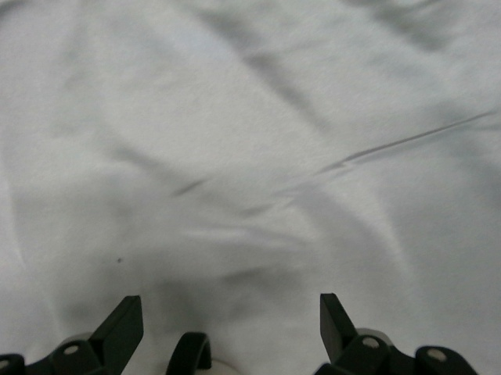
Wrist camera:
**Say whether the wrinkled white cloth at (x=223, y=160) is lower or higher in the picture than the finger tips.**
Higher.

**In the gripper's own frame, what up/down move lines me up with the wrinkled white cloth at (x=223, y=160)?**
Up by 7.3 cm.

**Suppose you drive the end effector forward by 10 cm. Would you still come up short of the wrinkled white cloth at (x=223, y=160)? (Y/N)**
N.

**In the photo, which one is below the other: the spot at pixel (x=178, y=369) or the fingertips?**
The spot at pixel (x=178, y=369).

